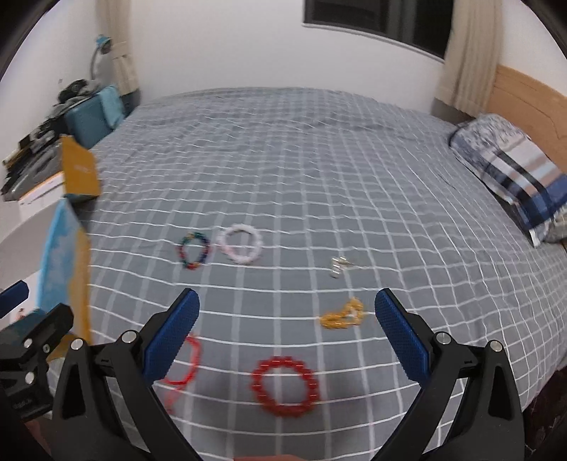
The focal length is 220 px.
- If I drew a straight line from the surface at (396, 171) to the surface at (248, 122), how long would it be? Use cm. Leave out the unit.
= 54.6
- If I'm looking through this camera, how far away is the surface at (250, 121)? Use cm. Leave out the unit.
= 75.2
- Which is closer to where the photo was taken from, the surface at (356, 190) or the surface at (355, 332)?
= surface at (355, 332)
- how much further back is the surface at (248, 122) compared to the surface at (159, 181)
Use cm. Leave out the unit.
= 28.4
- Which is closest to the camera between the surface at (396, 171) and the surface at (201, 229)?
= surface at (201, 229)
